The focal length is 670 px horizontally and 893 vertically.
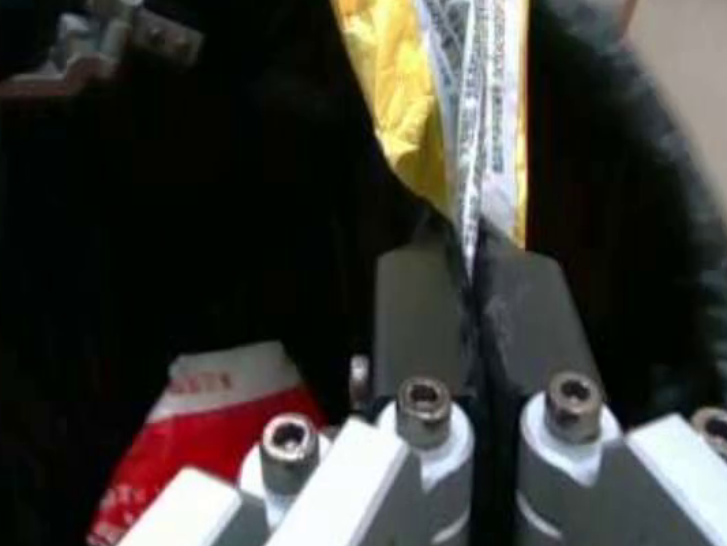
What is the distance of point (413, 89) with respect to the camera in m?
0.126

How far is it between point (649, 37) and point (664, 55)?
0.073ft

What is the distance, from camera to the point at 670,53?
1.758 ft

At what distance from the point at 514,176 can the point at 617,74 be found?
0.284ft

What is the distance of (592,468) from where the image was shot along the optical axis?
8.9 cm

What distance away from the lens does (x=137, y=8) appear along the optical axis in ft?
0.716

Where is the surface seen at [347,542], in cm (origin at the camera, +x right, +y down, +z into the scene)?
(-0.2, 2.1, 7.1)

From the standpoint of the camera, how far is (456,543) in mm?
95

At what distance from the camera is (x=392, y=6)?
4.96 inches

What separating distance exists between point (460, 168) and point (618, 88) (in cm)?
9.0

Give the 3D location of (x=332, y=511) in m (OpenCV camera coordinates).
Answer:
(-0.003, 0.020, 0.074)

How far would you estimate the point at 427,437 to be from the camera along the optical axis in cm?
9.3

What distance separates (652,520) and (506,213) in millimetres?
57

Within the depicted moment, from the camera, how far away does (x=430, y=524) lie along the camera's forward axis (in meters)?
0.092

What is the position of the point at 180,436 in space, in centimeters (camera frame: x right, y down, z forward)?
(-8.0, 5.4, 30.2)

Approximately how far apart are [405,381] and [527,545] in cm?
2.5

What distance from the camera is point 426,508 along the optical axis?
9.0 centimetres
